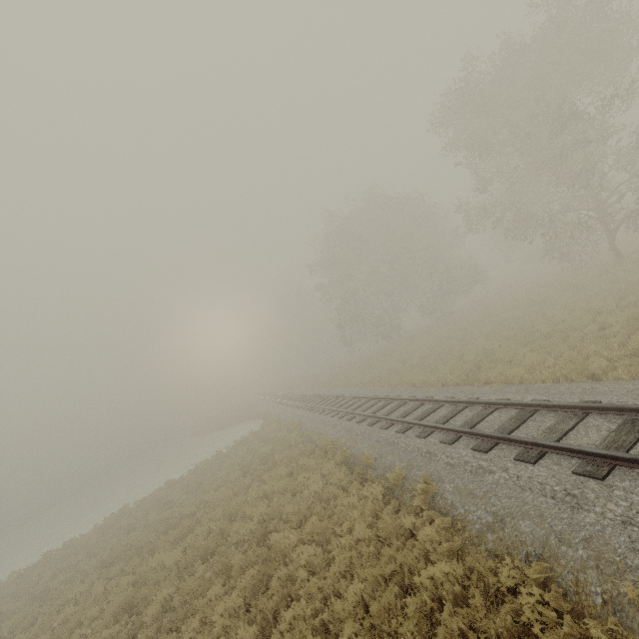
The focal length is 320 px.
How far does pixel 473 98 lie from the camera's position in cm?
2025

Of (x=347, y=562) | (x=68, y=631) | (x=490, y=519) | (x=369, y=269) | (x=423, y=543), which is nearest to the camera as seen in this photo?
(x=490, y=519)

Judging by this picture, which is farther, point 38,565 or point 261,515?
point 38,565

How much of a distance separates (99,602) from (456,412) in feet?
43.5

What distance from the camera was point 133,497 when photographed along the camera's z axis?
30.9 meters

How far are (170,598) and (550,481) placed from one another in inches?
398

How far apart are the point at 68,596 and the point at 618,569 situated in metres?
16.8

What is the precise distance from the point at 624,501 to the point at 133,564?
15.1m

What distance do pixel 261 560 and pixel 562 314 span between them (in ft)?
59.9

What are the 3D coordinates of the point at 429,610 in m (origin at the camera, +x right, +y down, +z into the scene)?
(1.70, 4.48, 4.92)

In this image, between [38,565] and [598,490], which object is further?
[38,565]

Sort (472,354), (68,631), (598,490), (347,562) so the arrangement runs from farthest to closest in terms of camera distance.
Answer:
(472,354) → (68,631) → (347,562) → (598,490)

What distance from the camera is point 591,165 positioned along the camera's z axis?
55.8 feet

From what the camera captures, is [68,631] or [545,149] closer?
[68,631]

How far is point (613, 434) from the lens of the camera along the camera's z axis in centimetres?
600

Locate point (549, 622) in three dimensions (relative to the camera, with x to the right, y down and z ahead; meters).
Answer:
(3.00, 3.95, 4.16)

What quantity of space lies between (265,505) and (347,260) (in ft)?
95.9

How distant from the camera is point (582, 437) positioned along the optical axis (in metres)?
6.43

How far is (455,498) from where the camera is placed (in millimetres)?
6859

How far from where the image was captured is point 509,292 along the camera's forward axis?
32688 mm

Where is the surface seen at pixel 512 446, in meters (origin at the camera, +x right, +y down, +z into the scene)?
(4.39, 2.89, 7.26)
